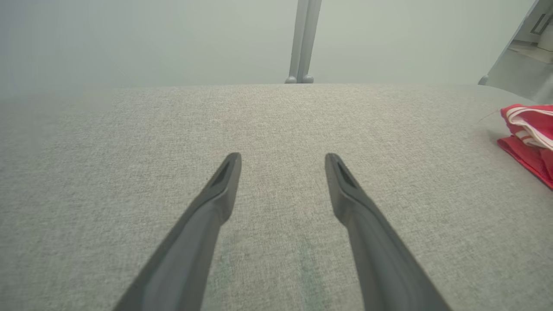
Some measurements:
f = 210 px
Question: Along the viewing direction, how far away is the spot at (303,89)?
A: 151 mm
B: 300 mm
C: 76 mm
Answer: B

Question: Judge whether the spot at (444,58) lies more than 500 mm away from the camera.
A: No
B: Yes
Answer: B

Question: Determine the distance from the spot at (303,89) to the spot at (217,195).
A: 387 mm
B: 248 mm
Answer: B

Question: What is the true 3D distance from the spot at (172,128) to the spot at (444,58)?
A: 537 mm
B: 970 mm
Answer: B

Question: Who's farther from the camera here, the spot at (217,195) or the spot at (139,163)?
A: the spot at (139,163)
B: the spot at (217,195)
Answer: A

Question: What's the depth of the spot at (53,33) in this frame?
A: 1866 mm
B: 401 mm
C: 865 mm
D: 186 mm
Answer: B

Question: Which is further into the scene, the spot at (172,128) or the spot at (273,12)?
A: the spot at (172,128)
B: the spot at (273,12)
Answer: B

